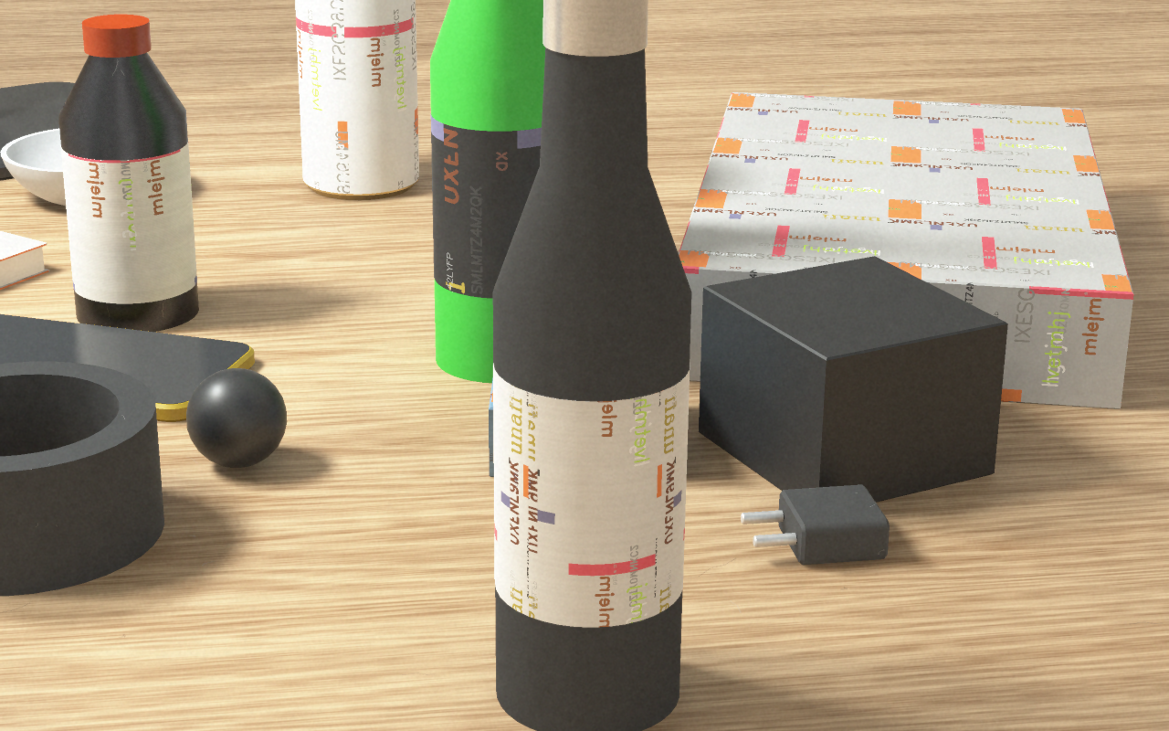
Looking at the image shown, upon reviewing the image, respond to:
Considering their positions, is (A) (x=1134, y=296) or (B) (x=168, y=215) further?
(A) (x=1134, y=296)

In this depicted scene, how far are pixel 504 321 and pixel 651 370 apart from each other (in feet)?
0.15

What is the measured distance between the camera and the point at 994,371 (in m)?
0.81

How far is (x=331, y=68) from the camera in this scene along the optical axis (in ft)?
3.72

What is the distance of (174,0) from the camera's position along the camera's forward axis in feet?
5.38

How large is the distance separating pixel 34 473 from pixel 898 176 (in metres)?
0.48

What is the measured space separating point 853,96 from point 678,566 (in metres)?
0.79

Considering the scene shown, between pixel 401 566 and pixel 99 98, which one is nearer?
pixel 401 566

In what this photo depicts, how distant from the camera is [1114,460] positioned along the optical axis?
33.44 inches

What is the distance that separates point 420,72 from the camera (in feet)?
4.70

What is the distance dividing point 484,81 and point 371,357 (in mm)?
149

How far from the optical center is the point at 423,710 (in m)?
0.67

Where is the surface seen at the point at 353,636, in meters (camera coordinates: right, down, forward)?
(-0.079, 0.092, 0.710)

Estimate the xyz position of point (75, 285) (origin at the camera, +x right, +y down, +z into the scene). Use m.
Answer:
(-0.239, -0.038, 0.977)

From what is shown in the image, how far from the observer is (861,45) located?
1521 mm

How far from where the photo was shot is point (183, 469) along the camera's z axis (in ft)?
2.73

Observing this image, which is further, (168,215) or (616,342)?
(168,215)
